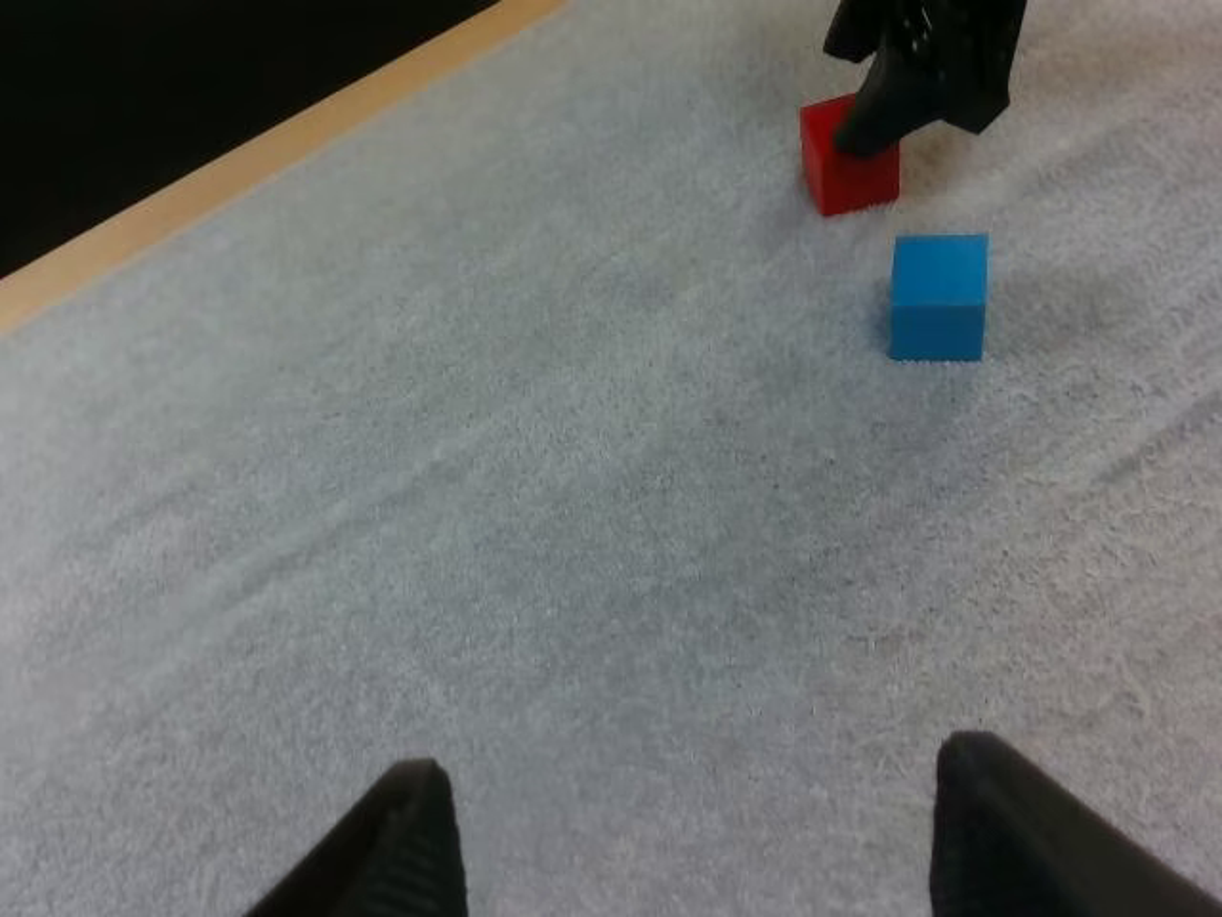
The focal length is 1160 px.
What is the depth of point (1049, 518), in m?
0.474
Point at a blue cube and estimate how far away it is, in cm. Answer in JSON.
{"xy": [940, 272], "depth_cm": 50.1}
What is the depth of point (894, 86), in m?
0.486
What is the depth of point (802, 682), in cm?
45.7
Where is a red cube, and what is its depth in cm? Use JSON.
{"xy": [846, 182], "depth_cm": 56.8}
